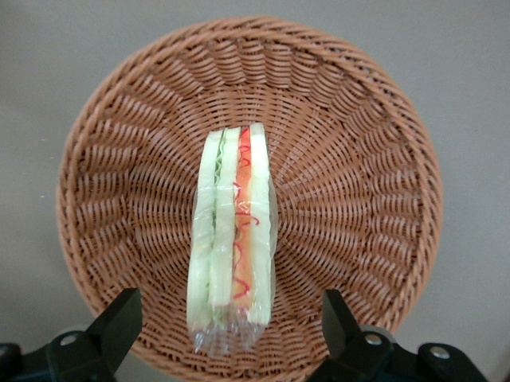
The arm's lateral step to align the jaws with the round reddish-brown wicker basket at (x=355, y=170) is 0.097 m right.
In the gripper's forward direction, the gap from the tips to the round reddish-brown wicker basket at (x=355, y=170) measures 0.114 m.
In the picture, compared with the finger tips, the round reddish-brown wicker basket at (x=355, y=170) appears higher.
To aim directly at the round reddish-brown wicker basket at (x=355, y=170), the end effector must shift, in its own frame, up.
